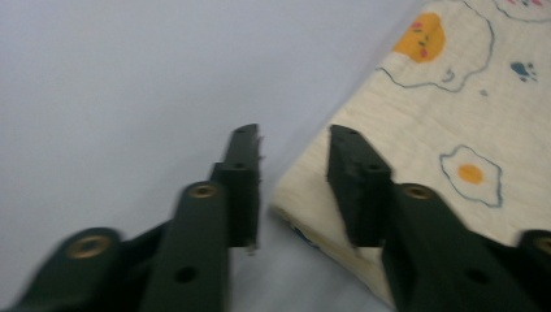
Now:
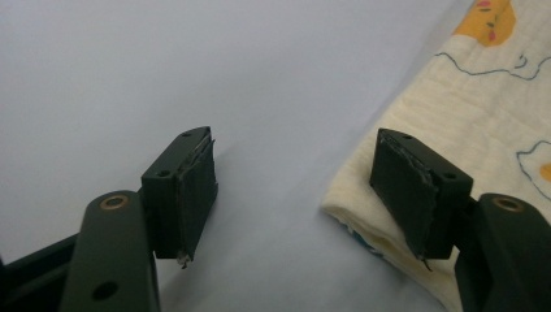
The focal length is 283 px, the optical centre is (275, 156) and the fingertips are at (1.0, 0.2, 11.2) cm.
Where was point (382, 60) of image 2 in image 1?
[334, 74]
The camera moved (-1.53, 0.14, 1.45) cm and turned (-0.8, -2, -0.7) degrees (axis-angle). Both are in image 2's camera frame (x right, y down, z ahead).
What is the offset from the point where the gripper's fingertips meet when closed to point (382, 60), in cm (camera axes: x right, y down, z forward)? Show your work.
Match in image 1: (334, 74)
Lens distortion: small
Without the rotation = (334, 74) rotated by (0.8, 2, 0.7) degrees = (346, 70)
Shift in x = 346 - 382 = -36 px
Pixels from centre = 346 - 275 = 71 px
Depth = (focal length · move right - pixels from centre · move ahead) / shift = (283 · (-1.53) - 71 · 1.45) / (-36) = (-432.99 - 102.95) / (-36) = -535.94 / (-36) = 14.9 cm
Right of the camera = (x - centre x) · depth / focal length = (382 - 275) · 14.9 / 283 = 5.6 cm
Down from the camera = (y - centre y) · depth / focal length = (60 - 156) · 14.9 / 283 = -5.1 cm
From the fingertips = (right, down, depth) - fingertips = (5.6, -5.1, 14.9) - (1.0, 0.2, 11.2) = (4.6, -5.3, 3.7) cm
Between the fingers? no
